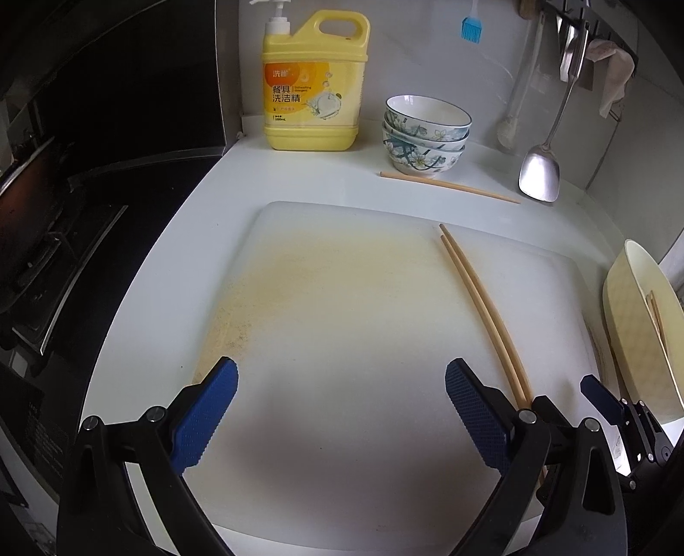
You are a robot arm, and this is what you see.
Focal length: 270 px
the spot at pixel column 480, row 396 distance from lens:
79 millimeters
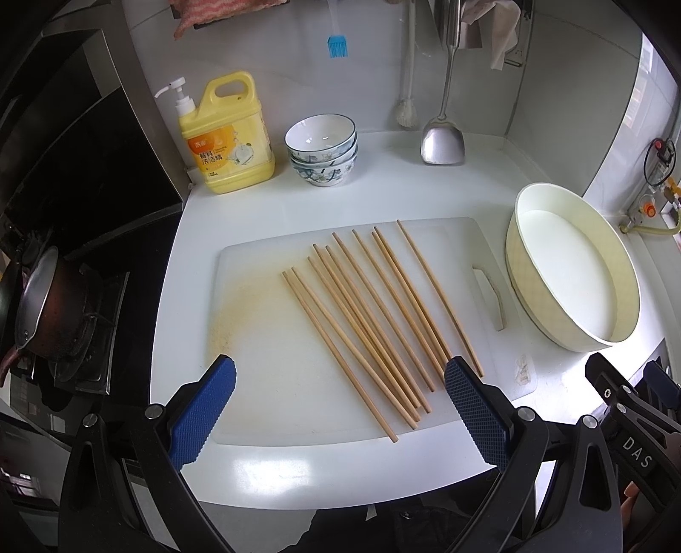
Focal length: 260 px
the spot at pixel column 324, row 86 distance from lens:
379 millimeters
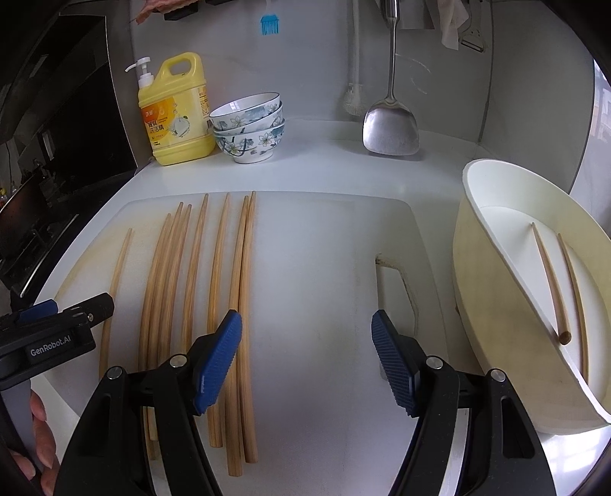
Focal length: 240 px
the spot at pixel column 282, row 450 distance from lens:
92 millimeters
